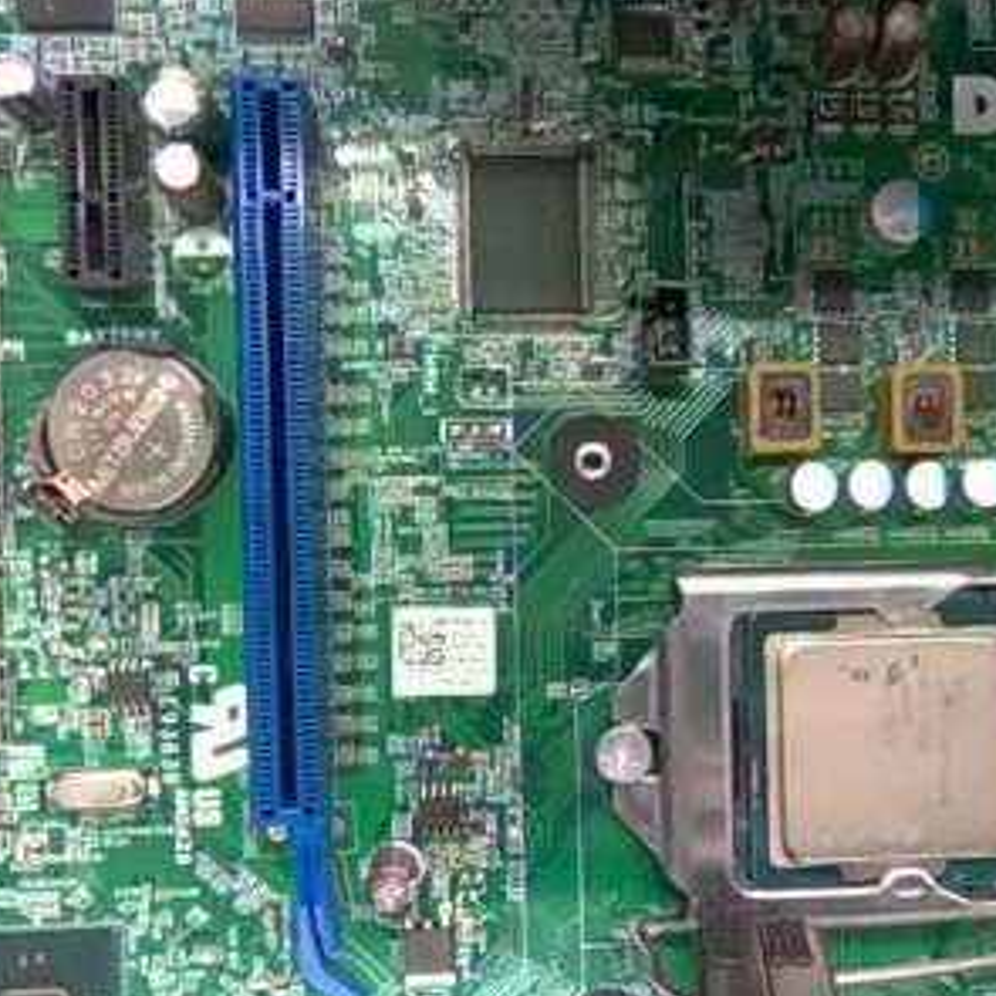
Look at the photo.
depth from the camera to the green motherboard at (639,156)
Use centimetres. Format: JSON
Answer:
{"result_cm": 17.3}
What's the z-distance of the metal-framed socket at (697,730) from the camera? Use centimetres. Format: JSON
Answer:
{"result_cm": 17.1}
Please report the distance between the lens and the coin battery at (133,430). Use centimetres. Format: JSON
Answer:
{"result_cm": 16.1}
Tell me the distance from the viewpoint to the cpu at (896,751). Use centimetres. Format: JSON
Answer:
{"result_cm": 17.2}
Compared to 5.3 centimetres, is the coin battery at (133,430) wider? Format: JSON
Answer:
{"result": false}
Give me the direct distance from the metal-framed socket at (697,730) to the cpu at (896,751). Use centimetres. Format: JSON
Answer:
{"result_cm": 2.6}
